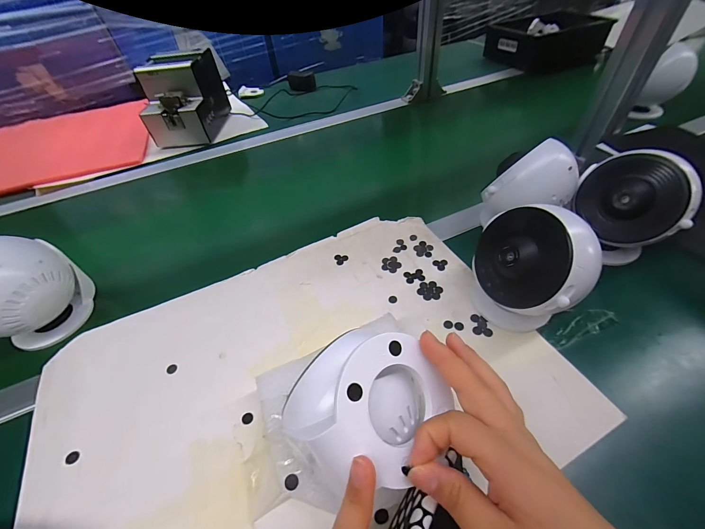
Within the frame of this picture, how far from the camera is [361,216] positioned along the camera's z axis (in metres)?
1.26

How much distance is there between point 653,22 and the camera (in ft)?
1.22

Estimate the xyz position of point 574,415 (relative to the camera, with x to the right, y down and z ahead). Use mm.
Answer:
(200, 136, 283)

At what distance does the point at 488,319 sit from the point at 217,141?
2.228 ft

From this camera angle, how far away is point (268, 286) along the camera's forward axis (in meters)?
0.41

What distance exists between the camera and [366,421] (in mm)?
182

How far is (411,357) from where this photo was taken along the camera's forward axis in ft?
0.69

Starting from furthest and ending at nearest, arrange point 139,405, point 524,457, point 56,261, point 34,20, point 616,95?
point 34,20 → point 616,95 → point 56,261 → point 139,405 → point 524,457

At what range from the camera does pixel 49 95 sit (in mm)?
846

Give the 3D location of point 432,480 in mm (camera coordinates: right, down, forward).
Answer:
(44, 118, 172)

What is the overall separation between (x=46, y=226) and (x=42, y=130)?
0.31m

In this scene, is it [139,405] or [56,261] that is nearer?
[139,405]

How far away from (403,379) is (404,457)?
0.05m

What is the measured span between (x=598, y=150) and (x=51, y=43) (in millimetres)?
1226

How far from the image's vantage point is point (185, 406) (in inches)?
12.44

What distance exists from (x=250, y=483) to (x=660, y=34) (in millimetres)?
655

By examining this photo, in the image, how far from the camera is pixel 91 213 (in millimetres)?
1072

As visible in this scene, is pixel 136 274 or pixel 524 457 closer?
pixel 524 457

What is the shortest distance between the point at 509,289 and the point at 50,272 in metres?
0.49

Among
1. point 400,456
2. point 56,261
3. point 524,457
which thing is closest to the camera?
point 524,457

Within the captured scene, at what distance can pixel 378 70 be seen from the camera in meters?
0.91

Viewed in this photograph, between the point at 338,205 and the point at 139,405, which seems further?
the point at 338,205

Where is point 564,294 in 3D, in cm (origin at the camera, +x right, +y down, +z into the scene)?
(18.4, 2.6, 27.4)
